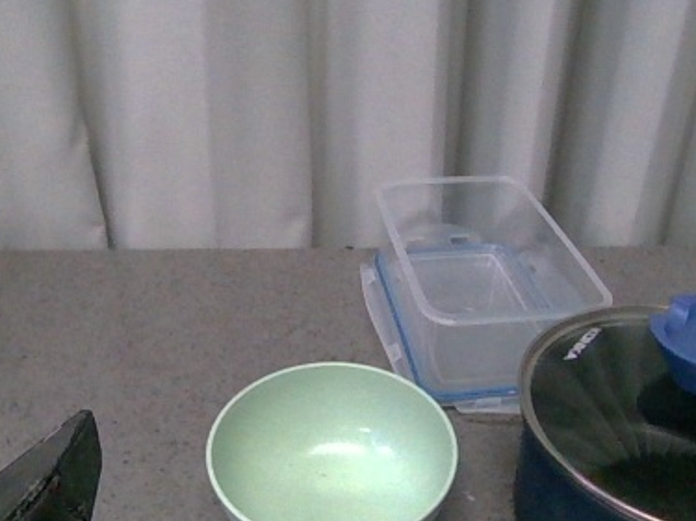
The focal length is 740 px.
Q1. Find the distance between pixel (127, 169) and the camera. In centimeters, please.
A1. 65.1 centimeters

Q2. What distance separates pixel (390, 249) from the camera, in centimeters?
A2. 60.3 centimeters

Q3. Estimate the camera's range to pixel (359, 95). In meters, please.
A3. 0.633 meters

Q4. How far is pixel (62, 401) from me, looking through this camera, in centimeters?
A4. 50.7 centimeters

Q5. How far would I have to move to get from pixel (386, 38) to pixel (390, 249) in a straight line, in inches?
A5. 6.8 inches

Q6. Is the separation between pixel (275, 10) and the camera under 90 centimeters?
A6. Yes

